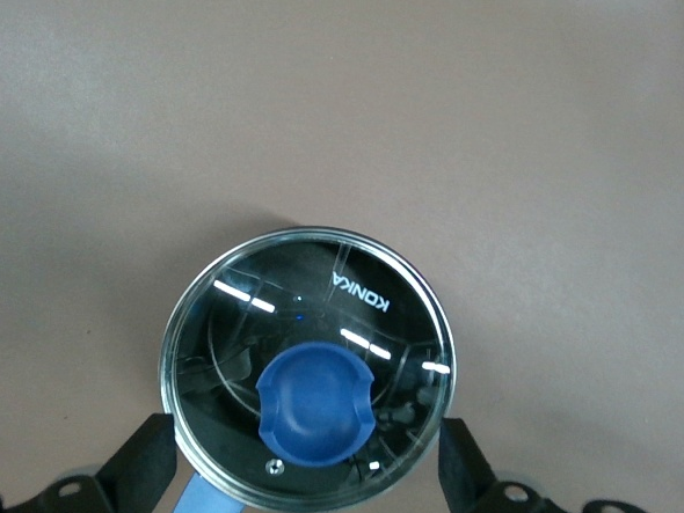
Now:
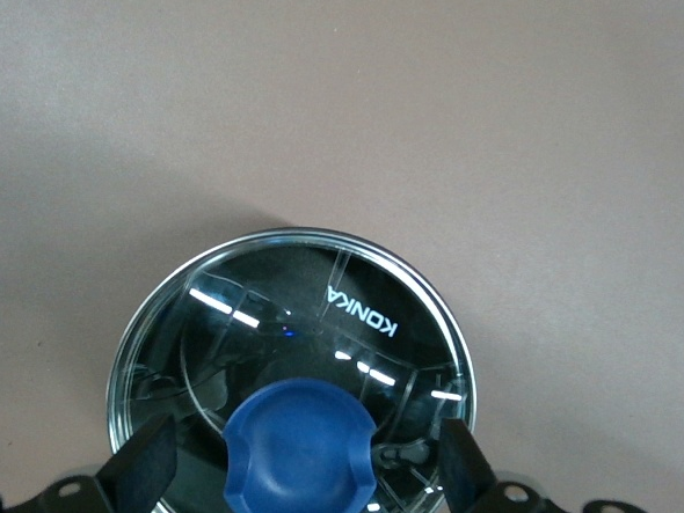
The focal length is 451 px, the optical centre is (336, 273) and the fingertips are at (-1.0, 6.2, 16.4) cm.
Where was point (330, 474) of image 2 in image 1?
[340, 416]
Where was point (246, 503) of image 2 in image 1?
[276, 438]
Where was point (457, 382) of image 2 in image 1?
[442, 354]
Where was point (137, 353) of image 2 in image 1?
[178, 339]
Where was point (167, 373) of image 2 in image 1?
[197, 354]
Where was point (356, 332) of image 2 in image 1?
[357, 312]
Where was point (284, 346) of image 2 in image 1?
[297, 326]
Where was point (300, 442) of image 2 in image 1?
[316, 392]
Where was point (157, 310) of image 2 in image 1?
[191, 303]
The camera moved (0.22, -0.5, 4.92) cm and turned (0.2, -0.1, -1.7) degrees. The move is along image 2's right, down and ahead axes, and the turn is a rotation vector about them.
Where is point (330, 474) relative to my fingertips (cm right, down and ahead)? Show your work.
Match in image 1: (340, 416)
Lens distortion: small
Without the rotation = (340, 416) rotated by (-0.2, 0.1, 1.7) degrees = (337, 418)
Disparity in y = 418 - 474 = -56 px
Pixels from centre = 418 - 273 = 145 px
Depth = (focal length * move down - pixels from centre * move ahead) / disparity = (451 * (-0.5) - 145 * 4.92) / (-56) = (-225.5 - 713.4) / (-56) = -938.9 / (-56) = 16.8 cm
Right of the camera = (x - centre x) * depth / focal length = (330 - 336) * 16.8 / 451 = -0.2 cm
Down from the camera = (y - centre y) * depth / focal length = (474 - 273) * 16.8 / 451 = 7.5 cm
From the fingertips = (right, down, depth) - fingertips = (-0.2, 7.5, 16.8) - (-1.0, 6.2, 16.4) = (0.8, 1.3, 0.4) cm
Between the fingers? maybe
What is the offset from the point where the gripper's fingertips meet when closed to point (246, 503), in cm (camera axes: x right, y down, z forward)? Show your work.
Match in image 1: (276, 438)
Lens distortion: small
Without the rotation = (276, 438) rotated by (-0.2, 0.1, 1.7) degrees = (272, 438)
Disparity in y = 438 - 503 = -65 px
Pixels from centre = 438 - 273 = 165 px
Depth = (focal length * move down - pixels from centre * move ahead) / disparity = (451 * (-0.5) - 165 * 4.92) / (-65) = (-225.5 - 811.8) / (-65) = -1037.3 / (-65) = 16.0 cm
Right of the camera = (x - centre x) * depth / focal length = (246 - 336) * 16.0 / 451 = -3.2 cm
Down from the camera = (y - centre y) * depth / focal length = (503 - 273) * 16.0 / 451 = 8.2 cm
From the fingertips = (right, down, depth) - fingertips = (-3.2, 8.2, 16.0) - (-1.0, 6.2, 16.4) = (-2.2, 2.0, -0.4) cm
Between the fingers? no
